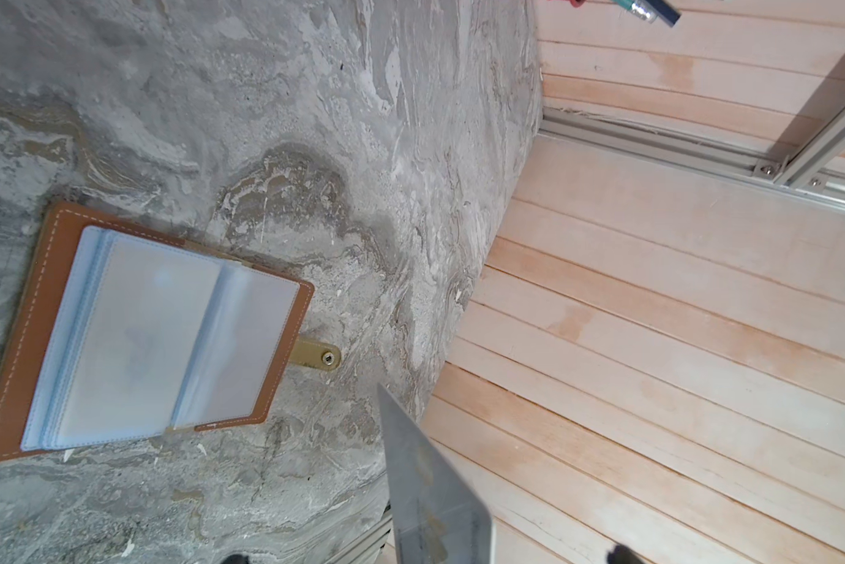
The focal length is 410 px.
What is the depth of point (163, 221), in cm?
20.1
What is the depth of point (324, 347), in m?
0.339
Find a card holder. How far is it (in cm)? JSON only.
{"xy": [33, 338], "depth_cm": 16.5}
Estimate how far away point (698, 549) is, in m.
0.644
